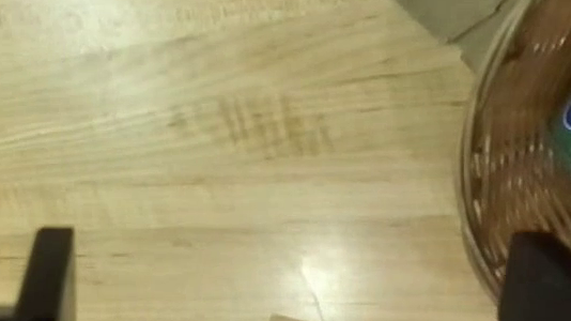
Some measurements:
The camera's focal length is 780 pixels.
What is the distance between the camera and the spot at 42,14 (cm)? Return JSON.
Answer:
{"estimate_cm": 31.5}
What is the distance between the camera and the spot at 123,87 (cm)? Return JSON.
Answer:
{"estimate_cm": 31.8}
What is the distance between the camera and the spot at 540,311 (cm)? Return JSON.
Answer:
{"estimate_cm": 15.6}
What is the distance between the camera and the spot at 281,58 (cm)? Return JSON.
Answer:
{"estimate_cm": 29.5}
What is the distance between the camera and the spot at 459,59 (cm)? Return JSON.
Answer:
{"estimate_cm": 27.8}
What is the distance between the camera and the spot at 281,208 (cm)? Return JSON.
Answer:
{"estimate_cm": 31.7}
